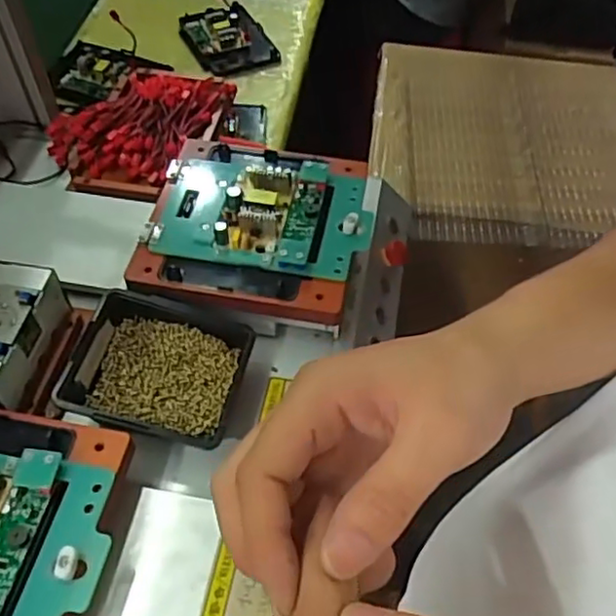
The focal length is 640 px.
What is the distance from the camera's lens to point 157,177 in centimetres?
70.8

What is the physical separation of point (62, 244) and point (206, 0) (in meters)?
0.862

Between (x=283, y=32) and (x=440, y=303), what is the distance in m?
0.631

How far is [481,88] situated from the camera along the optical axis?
1.009 meters

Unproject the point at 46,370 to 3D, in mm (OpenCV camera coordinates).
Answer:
(-231, 56, 562)

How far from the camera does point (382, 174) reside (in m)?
0.905

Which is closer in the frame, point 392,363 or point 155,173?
point 392,363

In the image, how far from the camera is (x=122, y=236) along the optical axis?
65.4cm

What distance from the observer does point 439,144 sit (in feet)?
3.055

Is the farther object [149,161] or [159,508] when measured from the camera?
[149,161]

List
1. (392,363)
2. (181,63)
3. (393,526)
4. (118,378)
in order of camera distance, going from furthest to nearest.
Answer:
(181,63), (118,378), (392,363), (393,526)

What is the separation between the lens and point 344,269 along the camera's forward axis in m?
0.577

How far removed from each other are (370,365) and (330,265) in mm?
339

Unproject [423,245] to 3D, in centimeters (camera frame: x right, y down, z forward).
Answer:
(14.7, -8.0, 80.8)

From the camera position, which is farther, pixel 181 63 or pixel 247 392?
pixel 181 63

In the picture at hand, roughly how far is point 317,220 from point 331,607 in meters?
0.437

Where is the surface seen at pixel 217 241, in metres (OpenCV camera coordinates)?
(-0.083, -0.062, 0.589)

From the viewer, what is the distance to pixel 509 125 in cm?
96.5

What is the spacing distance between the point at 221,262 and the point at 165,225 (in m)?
0.071

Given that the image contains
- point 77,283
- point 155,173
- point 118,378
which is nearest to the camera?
point 118,378

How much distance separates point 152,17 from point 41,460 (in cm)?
106.4

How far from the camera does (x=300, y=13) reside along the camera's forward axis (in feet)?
3.859

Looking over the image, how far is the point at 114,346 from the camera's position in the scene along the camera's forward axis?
56.5cm
